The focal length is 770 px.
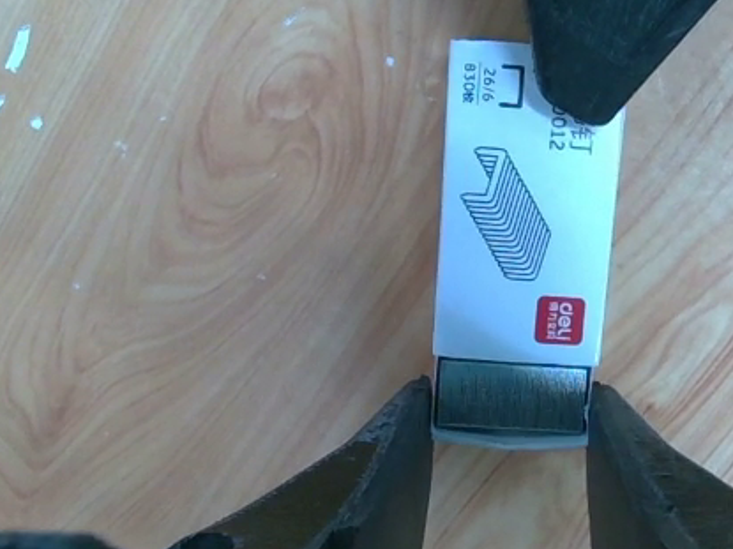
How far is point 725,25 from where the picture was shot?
133 millimetres

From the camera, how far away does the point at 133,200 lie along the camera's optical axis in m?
0.16

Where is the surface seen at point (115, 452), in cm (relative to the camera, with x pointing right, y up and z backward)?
(-4.9, -3.6, -16.4)

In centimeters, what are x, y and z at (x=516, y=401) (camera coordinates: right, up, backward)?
(2.7, -2.3, -13.3)

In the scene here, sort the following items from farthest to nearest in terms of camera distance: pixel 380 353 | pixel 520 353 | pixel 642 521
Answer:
pixel 380 353 > pixel 520 353 > pixel 642 521

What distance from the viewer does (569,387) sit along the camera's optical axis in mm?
131

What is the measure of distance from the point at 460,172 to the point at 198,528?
0.09m

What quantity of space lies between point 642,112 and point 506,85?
31 millimetres

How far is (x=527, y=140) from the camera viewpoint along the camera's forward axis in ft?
0.41

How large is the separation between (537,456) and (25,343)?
0.10m

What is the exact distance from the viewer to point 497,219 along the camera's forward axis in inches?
5.10

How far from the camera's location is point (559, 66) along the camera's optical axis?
0.11 m

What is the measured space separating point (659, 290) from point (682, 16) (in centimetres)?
5.6

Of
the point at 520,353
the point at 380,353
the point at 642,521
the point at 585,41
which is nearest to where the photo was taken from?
the point at 642,521

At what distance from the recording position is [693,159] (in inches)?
5.41

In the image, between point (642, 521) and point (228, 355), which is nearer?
point (642, 521)

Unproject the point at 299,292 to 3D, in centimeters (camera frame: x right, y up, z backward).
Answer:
(-1.2, -0.4, -15.4)

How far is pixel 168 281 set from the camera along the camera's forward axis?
15.8cm

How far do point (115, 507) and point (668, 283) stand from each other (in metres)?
0.12

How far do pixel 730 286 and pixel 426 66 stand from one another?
0.07 metres

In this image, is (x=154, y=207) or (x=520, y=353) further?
(x=154, y=207)

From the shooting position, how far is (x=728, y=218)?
0.14 metres
